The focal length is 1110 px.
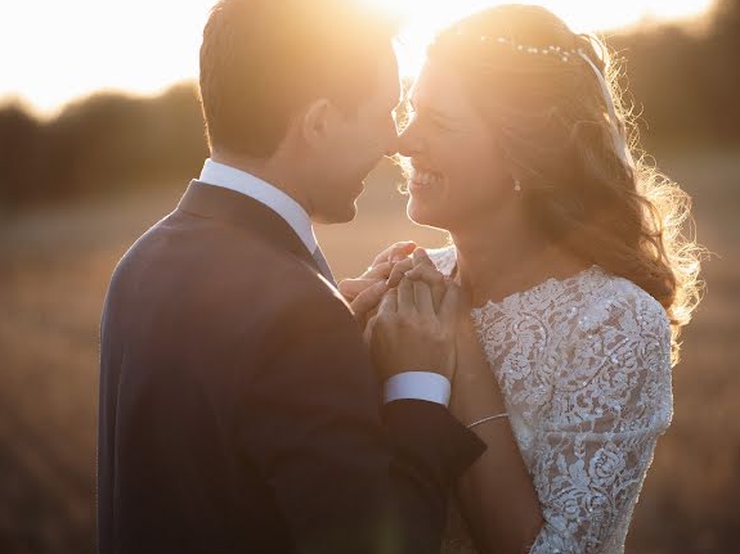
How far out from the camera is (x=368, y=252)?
30597mm

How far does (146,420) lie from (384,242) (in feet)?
102

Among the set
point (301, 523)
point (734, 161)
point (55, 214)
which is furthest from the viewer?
point (55, 214)

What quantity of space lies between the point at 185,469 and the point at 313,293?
0.45 m

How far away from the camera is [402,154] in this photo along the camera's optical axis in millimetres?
3333

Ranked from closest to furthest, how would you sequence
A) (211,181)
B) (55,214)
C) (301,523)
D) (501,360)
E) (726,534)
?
(301,523) → (211,181) → (501,360) → (726,534) → (55,214)

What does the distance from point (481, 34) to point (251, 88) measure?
108 cm

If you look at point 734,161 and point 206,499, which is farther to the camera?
point 734,161

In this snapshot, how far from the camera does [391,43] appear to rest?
2610 millimetres

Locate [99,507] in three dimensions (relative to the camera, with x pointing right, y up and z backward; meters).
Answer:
(-0.65, -0.55, -2.73)

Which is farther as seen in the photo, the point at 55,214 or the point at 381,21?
the point at 55,214

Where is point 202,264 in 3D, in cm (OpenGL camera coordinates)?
(-35, 3, -235)

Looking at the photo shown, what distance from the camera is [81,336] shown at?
1938 cm

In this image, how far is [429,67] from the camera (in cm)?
333

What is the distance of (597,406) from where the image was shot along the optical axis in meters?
2.91

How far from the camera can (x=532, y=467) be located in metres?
2.95

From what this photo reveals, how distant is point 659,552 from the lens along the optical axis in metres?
6.92

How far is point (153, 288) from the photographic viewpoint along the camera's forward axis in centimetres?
237

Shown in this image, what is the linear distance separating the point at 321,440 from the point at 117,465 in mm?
529

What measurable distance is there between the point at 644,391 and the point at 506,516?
511 mm

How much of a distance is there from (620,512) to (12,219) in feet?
247

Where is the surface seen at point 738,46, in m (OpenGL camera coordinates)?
(18.60, 11.64, -55.19)

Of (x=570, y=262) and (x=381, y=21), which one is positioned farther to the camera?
(x=570, y=262)
